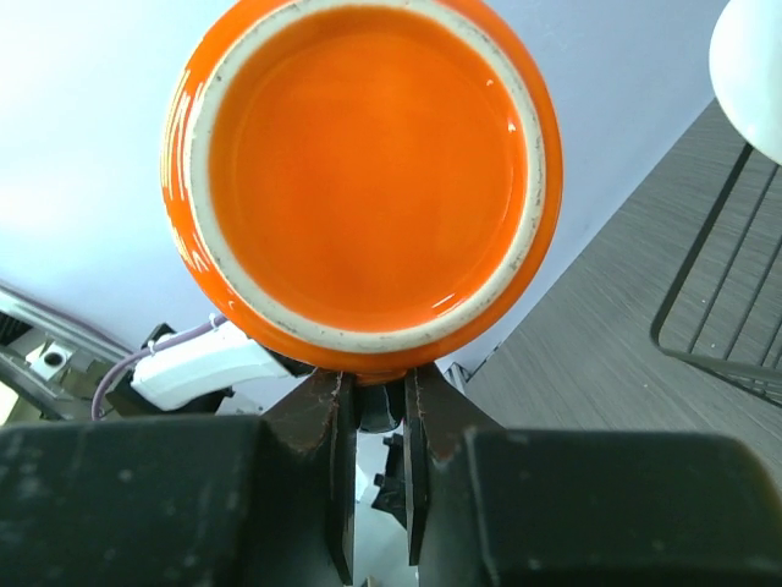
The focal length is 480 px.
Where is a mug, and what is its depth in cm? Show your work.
Pixel: (362, 158)
Edges: (163, 187), (561, 187)
Apparent span = 561 - 163 = 398 px
Physical span: about 7.9 cm
Depth = focal length * physical span / apparent span = 480 * 7.9 / 398 = 9.5 cm
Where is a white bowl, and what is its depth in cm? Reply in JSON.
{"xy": [745, 54], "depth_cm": 34.8}
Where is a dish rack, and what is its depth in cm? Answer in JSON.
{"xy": [739, 299], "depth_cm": 44.2}
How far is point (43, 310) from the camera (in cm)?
77.1
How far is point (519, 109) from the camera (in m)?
0.093
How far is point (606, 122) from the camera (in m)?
0.690
